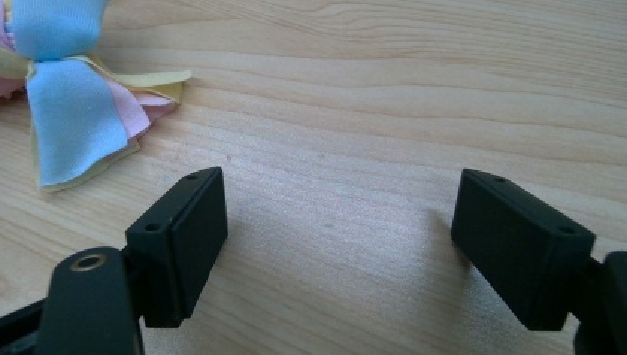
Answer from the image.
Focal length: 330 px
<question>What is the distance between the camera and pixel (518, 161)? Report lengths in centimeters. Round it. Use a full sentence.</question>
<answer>From where the picture was taken, pixel (518, 161) is about 12 cm away.</answer>
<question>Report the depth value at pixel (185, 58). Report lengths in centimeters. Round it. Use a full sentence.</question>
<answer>Relative to the camera, pixel (185, 58) sits at a depth of 14 cm.</answer>
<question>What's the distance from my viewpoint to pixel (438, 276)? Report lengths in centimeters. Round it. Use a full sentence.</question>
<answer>Judging by eye, pixel (438, 276) is 10 cm from the camera.</answer>
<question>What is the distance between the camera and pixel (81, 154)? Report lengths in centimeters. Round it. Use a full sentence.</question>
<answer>From the lens, pixel (81, 154) is about 11 cm away.</answer>
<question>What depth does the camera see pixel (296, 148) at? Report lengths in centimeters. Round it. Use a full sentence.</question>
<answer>Along the camera's viewing axis, pixel (296, 148) is 12 cm out.</answer>
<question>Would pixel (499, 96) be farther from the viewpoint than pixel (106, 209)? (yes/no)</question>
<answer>yes</answer>
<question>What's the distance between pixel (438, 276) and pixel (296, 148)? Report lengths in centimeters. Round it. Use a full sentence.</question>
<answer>Pixel (438, 276) and pixel (296, 148) sit about 6 cm from each other.</answer>
